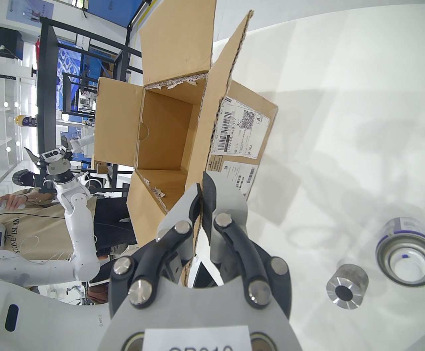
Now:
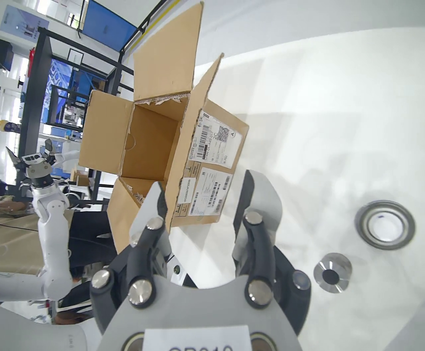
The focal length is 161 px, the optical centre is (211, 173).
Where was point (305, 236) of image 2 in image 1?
[321, 243]
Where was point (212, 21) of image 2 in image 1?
out of view
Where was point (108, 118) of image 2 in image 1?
[117, 112]
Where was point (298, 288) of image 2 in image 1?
on the gripper
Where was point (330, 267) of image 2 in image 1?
[344, 284]
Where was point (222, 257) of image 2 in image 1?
hidden
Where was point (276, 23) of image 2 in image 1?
out of view
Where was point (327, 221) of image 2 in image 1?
[346, 231]
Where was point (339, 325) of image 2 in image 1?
[348, 331]
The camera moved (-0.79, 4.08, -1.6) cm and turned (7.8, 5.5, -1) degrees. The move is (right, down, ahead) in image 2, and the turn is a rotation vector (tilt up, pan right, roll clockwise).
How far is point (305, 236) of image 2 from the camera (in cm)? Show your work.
In image 1: (321, 243)
Lens distortion: small
Without the rotation = (321, 243) rotated by (-7.8, -5.5, 1) degrees = (305, 267)
Disparity in y = 267 - 236 = 31 px
Pixels from centre = 267 - 173 = 94 px
Depth = (focal length * move down - pixels from centre * move ahead) / disparity = (161 * 4.08 - 94 * (-1.6)) / 31 = (656.88 - (-150.4)) / 31 = 807.28 / 31 = 26.0 cm
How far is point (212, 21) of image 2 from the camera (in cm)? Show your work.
In image 1: out of view, so can't triangulate
Depth ~ 156.0 cm
